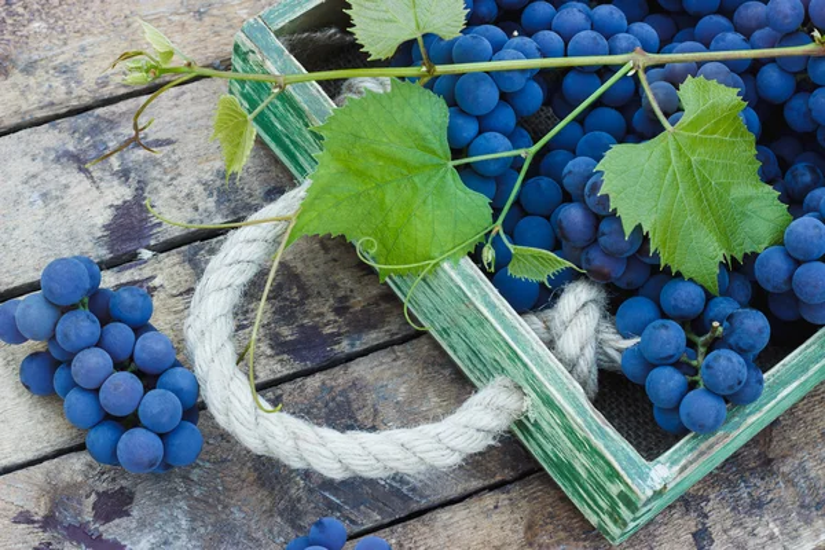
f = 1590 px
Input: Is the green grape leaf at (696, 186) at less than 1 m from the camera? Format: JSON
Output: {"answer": true}
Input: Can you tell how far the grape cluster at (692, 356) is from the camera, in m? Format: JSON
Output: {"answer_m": 0.593}
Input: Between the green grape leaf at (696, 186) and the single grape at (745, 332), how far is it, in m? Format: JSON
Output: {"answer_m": 0.060}
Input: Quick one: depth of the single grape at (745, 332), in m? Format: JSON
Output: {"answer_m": 0.572}
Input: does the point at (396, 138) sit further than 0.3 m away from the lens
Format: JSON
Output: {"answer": true}
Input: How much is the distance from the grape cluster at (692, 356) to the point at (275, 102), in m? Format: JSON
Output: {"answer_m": 0.204}
